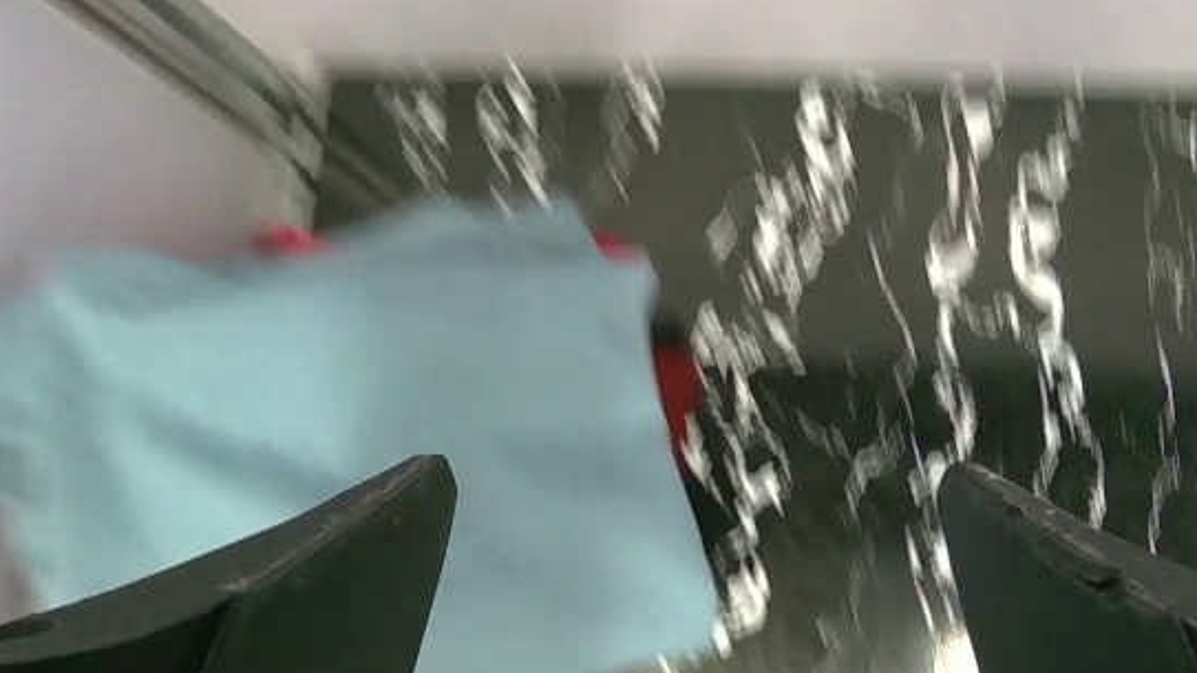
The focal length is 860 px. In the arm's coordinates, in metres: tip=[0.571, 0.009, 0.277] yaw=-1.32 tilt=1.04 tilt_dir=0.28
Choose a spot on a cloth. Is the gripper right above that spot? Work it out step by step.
Cloth: pixel (184, 404)
Going straight down, the gripper lands at: (734, 511)
Error right in the image ≈ -0.199 m
Error up in the image ≈ 0.036 m
Image right, in the arm's axes = (cos(yaw), sin(yaw)) = (cos(-1.32), sin(-1.32)) = (0.248, -0.969)
Image up, in the arm's axes = (-sin(yaw), cos(yaw)) = (0.969, 0.248)
Move = error right × image right + error up × image up = -0.199 × (0.248, -0.969) + 0.036 × (0.969, 0.248) = (-0.014, 0.202) m
Target = tip + move = (0.571, 0.009) + (-0.014, 0.202) = (0.557, 0.211) m
Length of the move = √((-0.014)² + 0.202²) = 0.202 m
Lined up (within 0.02 m)? 0.202 ≥ 0.02, so no
